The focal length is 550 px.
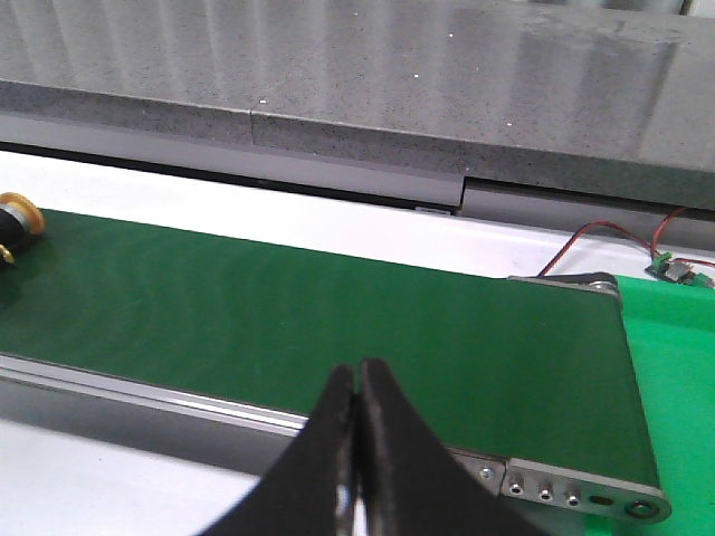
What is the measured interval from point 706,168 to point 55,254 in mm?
555

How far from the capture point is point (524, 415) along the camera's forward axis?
31.3 centimetres

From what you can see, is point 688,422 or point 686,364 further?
point 686,364

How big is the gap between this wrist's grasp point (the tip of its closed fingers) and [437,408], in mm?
212

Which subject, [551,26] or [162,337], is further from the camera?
[551,26]

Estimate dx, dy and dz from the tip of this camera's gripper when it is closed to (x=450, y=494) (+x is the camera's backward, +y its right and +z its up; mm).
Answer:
(49, 9, 3)

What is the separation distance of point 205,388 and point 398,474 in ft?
0.890

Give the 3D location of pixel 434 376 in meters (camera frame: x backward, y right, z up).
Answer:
(-0.333, 0.048, -0.074)

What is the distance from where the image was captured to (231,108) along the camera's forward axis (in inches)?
22.60

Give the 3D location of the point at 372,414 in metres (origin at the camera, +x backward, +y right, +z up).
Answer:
(-0.090, 0.003, -0.026)

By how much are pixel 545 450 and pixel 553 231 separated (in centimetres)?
33.0

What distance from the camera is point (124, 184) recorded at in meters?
0.630

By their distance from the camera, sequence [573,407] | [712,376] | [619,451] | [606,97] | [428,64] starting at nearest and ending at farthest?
1. [619,451]
2. [573,407]
3. [712,376]
4. [606,97]
5. [428,64]

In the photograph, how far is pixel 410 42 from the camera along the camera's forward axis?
0.773m

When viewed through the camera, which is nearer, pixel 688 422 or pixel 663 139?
pixel 688 422

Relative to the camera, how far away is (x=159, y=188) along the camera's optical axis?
0.627 meters

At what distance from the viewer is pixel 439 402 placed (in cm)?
31.9

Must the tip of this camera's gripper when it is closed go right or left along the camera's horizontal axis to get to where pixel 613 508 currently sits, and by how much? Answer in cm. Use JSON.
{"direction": "right", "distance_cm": 13.0}

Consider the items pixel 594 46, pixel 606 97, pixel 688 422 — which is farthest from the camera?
pixel 594 46

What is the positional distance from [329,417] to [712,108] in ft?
2.254

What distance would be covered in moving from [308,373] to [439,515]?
27.6 centimetres

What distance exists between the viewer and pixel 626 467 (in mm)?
288

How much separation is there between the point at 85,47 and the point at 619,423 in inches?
29.04

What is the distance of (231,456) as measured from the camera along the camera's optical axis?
13.73 inches

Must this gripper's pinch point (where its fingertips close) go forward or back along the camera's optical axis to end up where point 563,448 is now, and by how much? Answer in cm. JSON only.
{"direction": "forward", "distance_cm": 18.0}

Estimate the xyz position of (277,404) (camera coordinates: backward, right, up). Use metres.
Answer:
(-0.315, -0.044, -0.086)

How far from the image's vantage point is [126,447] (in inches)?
14.50
